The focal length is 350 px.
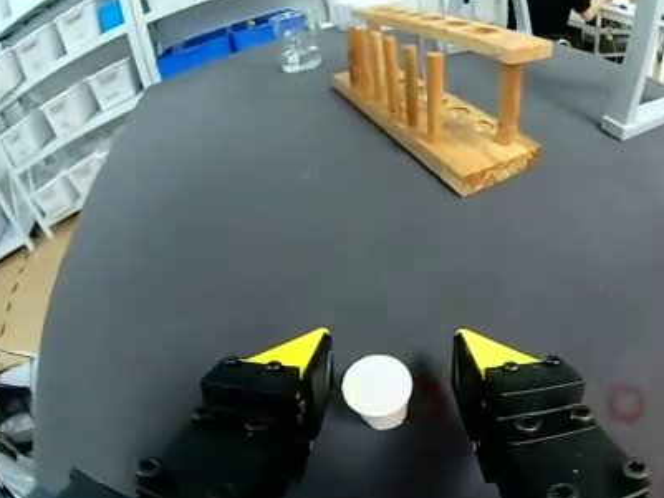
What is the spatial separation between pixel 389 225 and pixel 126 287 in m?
0.170

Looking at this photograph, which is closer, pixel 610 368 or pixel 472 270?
pixel 610 368

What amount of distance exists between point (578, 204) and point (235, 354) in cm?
20.0

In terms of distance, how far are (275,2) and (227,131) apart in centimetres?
220.5

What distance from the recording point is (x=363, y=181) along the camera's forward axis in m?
0.223

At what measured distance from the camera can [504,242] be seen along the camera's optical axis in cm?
16.1

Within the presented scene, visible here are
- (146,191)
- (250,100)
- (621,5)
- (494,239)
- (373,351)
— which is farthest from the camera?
(621,5)

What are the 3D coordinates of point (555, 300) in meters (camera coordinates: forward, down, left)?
(0.130, 0.026, -0.097)

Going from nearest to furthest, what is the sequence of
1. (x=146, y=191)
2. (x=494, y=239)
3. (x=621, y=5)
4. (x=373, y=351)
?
(x=373, y=351), (x=494, y=239), (x=146, y=191), (x=621, y=5)

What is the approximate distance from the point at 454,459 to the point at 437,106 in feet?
0.622

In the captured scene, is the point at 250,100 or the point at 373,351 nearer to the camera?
the point at 373,351

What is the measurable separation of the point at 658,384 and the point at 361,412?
0.118 metres

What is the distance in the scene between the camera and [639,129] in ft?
0.634

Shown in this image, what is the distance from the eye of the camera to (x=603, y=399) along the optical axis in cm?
9.3

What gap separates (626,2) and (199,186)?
201.1cm

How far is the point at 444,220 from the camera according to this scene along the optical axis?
181 millimetres

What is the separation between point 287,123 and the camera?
315 millimetres

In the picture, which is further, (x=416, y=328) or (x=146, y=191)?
(x=146, y=191)

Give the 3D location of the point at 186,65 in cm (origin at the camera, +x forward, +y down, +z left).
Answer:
(153.2, -91.1, 80.4)

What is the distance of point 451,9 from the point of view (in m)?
0.363

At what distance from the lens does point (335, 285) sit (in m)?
0.168

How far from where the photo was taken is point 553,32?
1072 mm

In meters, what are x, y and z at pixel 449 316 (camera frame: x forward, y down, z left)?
(0.141, 0.030, -0.049)
